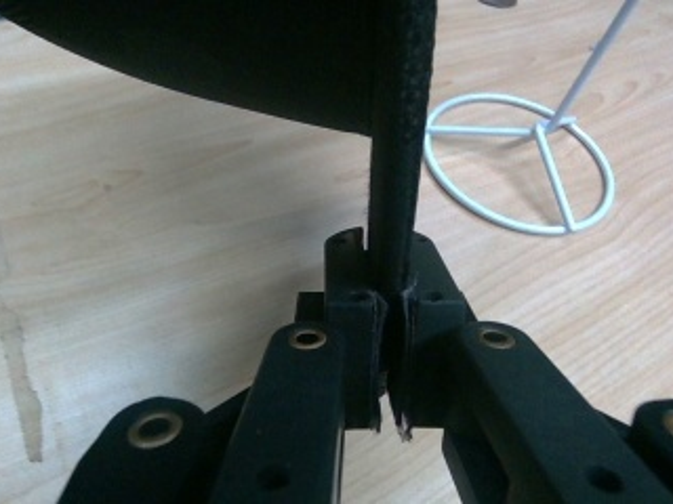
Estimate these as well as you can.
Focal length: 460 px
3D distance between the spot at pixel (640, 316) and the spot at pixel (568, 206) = 7.5 centimeters
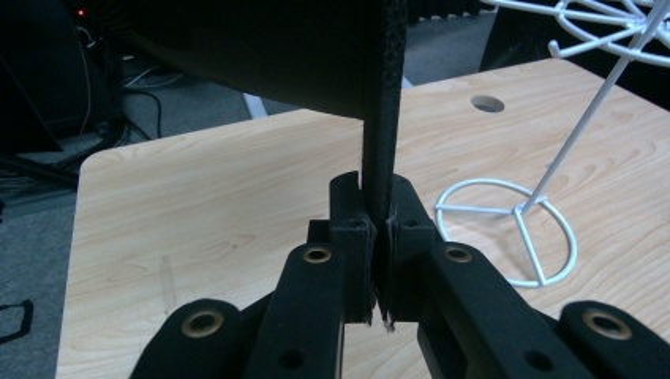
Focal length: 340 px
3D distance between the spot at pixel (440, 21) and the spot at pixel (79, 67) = 214.8 centimeters
